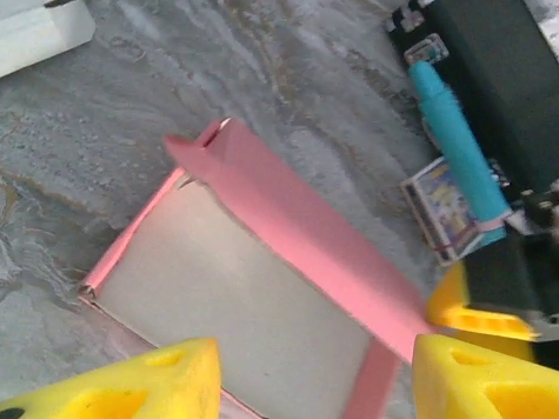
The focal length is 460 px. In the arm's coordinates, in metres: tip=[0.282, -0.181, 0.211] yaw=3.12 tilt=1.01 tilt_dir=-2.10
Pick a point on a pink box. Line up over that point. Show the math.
Pink box: at (235, 254)
Where the gripper would land: (83, 367)
Offset right in the picture: about 0.082 m
Offset up in the picture: about 0.073 m
Picture right, in the arm's axes = (cos(yaw), sin(yaw)) = (cos(3.12), sin(3.12)) = (-1.000, 0.022)
Picture up, in the arm's axes = (-sin(yaw), cos(yaw)) = (-0.022, -1.000)
Move = offset right * picture right + offset up * picture up = 0.082 * (-1.000, 0.022) + 0.073 * (-0.022, -1.000) = (-0.084, -0.071) m
New position = tip + move = (0.282, -0.181) + (-0.084, -0.071) = (0.198, -0.252) m
Distance to move = sqrt((-0.084)^2 + (-0.071)^2) = 0.110 m
Lined up before the move (within 0.02 m)? 0.110 >= 0.02, so no
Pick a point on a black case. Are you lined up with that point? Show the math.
Black case: at (471, 25)
Where the gripper would land: (83, 367)
Offset right in the picture: about 0.285 m
Offset up in the picture: about 0.320 m
Picture right, in the arm's axes = (cos(yaw), sin(yaw)) = (cos(3.12), sin(3.12)) = (-1.000, 0.022)
Picture up, in the arm's axes = (-sin(yaw), cos(yaw)) = (-0.022, -1.000)
Move = offset right * picture right + offset up * picture up = 0.285 * (-1.000, 0.022) + 0.320 * (-0.022, -1.000) = (-0.292, -0.314) m
New position = tip + move = (0.282, -0.181) + (-0.292, -0.314) = (-0.010, -0.495) m
Distance to move = sqrt((-0.292)^2 + (-0.314)^2) = 0.429 m
Lined up (within 0.02 m)? 0.429 >= 0.02, so no
